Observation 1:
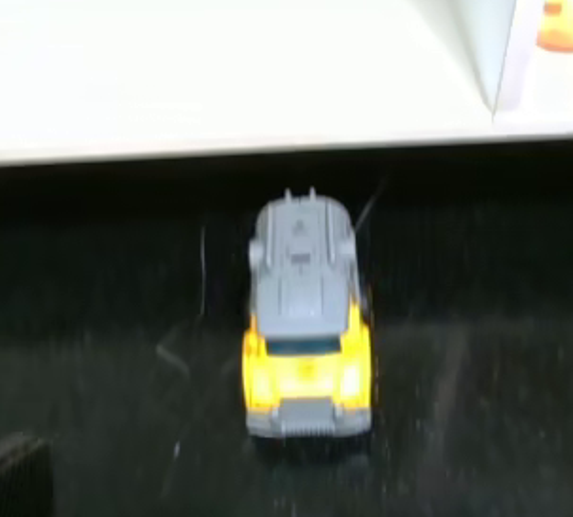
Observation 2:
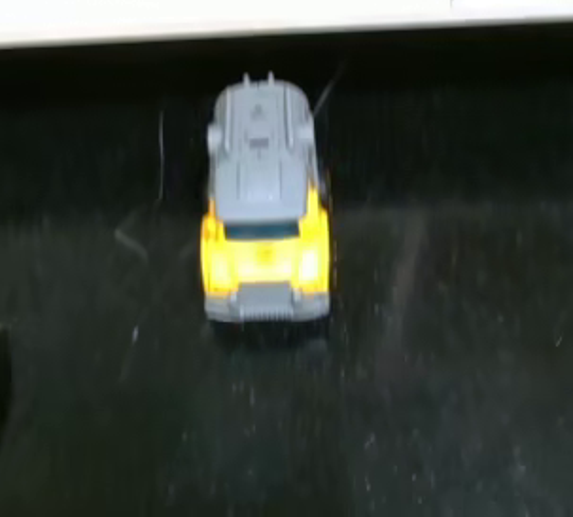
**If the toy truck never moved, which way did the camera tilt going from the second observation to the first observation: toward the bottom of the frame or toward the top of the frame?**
toward the top of the frame

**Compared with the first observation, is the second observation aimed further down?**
yes

